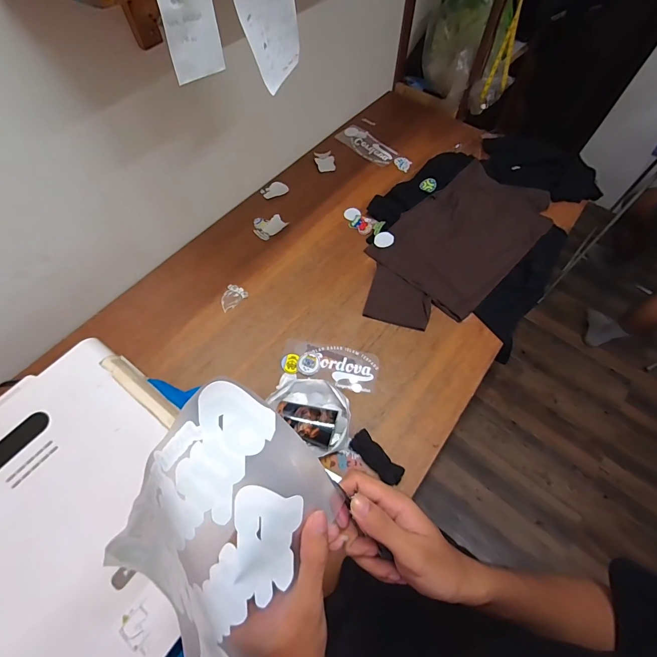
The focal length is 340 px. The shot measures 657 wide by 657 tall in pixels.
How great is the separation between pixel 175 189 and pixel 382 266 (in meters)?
0.646

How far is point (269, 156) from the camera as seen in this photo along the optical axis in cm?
116.7

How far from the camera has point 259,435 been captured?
242 mm

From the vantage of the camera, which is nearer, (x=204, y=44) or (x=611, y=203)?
(x=204, y=44)

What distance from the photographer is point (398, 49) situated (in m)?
1.349

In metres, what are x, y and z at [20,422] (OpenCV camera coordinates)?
(-0.546, 0.167, 0.607)

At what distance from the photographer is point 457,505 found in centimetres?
142.9

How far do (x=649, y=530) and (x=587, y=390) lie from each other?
0.601m

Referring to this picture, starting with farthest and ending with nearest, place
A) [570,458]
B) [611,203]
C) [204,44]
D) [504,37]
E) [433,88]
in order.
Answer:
1. [611,203]
2. [570,458]
3. [433,88]
4. [504,37]
5. [204,44]

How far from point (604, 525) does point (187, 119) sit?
2122 mm

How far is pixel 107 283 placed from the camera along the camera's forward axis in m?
0.931

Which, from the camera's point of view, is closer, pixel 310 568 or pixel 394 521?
pixel 310 568

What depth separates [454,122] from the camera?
133.1cm

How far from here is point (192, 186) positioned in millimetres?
1029

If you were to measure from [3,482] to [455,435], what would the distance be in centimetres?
150.2

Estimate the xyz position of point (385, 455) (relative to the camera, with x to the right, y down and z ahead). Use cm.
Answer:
(12.6, 28.0, 75.3)

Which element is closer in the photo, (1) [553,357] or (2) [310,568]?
(2) [310,568]

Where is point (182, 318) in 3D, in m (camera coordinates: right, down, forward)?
(-0.391, -0.026, 0.917)

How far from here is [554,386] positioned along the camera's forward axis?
1680mm

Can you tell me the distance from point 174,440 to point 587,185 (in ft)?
5.021

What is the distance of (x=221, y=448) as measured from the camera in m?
0.236

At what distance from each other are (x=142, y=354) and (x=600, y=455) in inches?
75.01

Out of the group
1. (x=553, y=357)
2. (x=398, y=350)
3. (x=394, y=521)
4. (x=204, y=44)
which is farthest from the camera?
(x=553, y=357)
